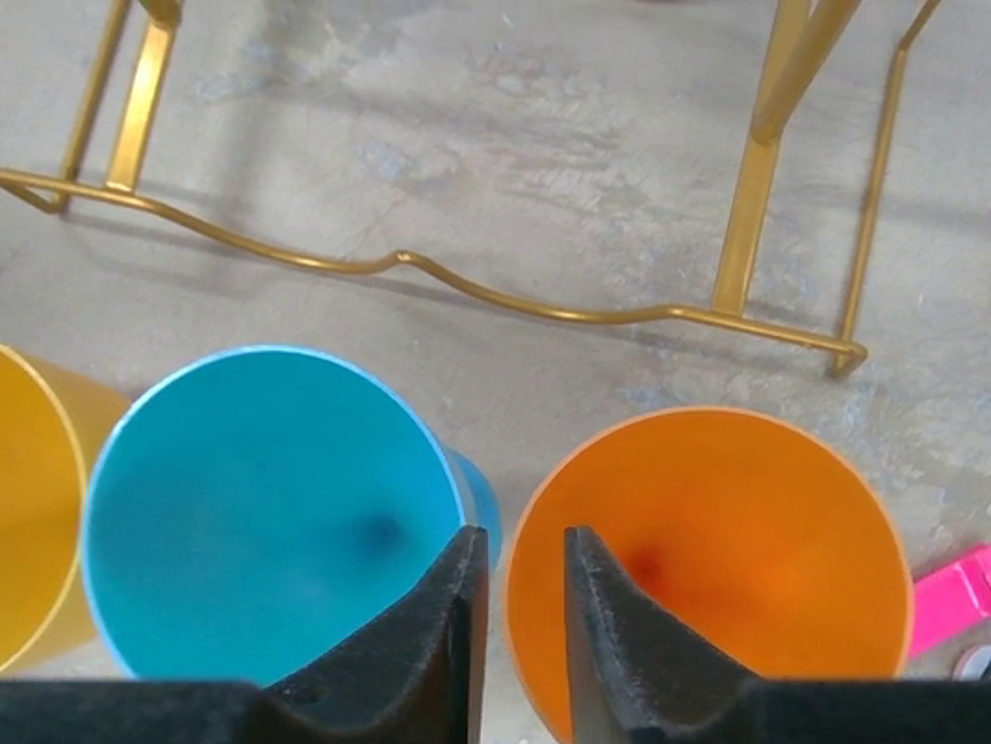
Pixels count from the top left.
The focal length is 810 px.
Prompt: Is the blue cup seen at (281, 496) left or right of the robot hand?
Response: left

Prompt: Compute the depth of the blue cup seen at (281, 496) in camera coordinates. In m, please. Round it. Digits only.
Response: 0.24

